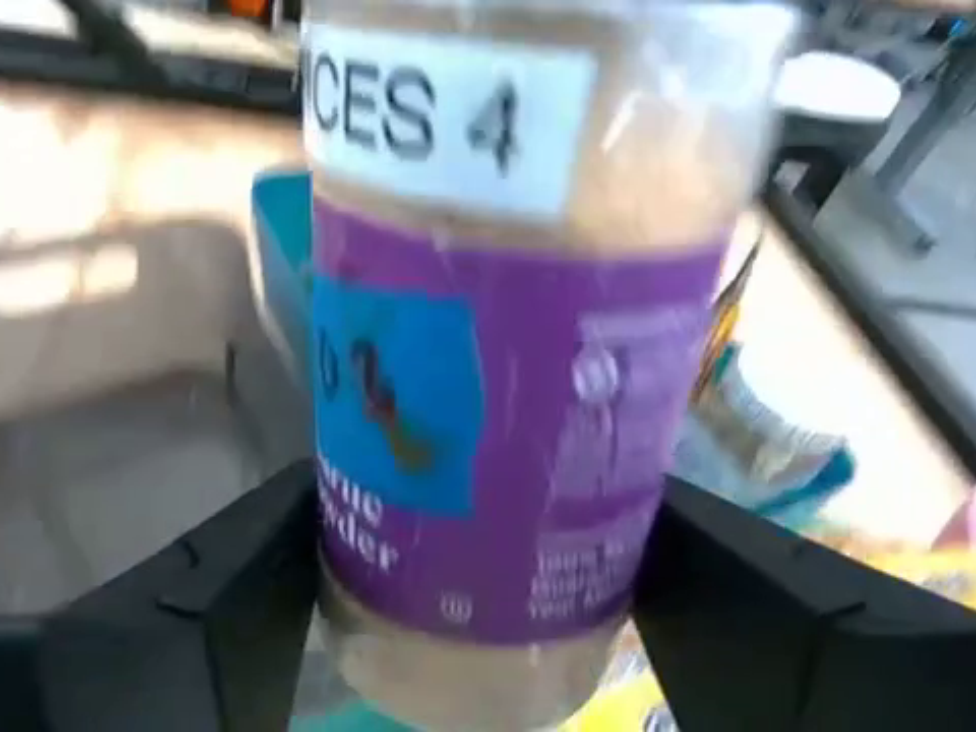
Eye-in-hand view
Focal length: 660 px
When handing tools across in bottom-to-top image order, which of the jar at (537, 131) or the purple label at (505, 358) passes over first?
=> the purple label
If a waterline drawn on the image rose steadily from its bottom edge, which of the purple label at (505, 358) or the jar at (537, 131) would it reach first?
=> the purple label
